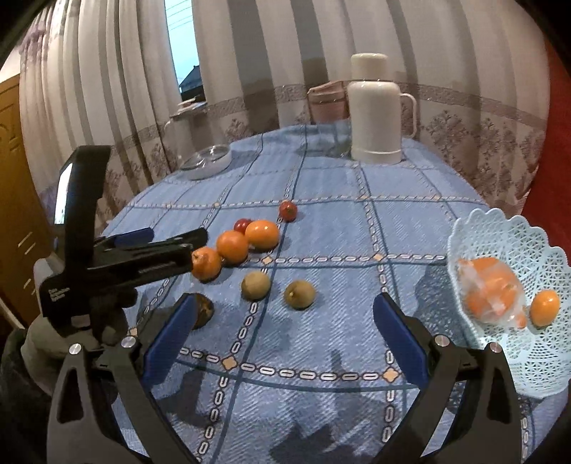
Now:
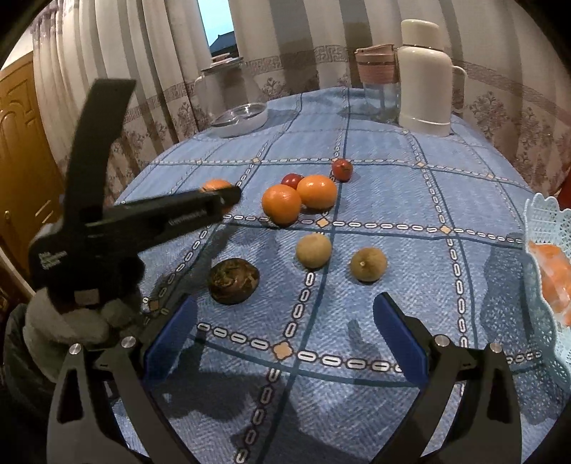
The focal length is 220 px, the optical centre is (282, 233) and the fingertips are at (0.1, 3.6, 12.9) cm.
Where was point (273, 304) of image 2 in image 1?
[224, 328]
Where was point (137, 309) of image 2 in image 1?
[120, 332]
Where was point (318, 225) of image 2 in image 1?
[263, 262]
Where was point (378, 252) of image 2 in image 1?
[305, 284]
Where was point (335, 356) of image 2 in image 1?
[270, 367]
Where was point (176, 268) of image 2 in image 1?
[150, 301]
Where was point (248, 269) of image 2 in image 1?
[204, 301]
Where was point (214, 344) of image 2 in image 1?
[179, 359]
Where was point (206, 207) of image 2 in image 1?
[175, 257]
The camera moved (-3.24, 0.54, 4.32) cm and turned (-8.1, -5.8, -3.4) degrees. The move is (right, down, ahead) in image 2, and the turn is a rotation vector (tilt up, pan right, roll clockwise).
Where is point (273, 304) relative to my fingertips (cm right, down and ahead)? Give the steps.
Match in image 1: (224, 328)
Lens distortion: too large to triangulate
Depth by eye ~ 15.8 cm
Right of the camera ~ -0.7 cm
Down from the camera ~ 5.3 cm
Offset = (right, down, depth) - fingertips = (-0.7, 5.3, 15.8) - (0.1, 3.6, 12.9) = (-0.8, 1.7, 2.9) cm
Between the fingers? no
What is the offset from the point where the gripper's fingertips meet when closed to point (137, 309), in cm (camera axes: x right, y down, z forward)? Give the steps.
Match in image 1: (120, 332)
Lens distortion: too large to triangulate
Depth by eye ~ 12.3 cm
Right of the camera ~ -10.2 cm
Down from the camera ~ 5.4 cm
Offset = (right, down, depth) - fingertips = (-10.2, 5.4, 12.3) - (0.1, 3.6, 12.9) = (-10.3, 1.8, -0.6) cm
Between the fingers? no
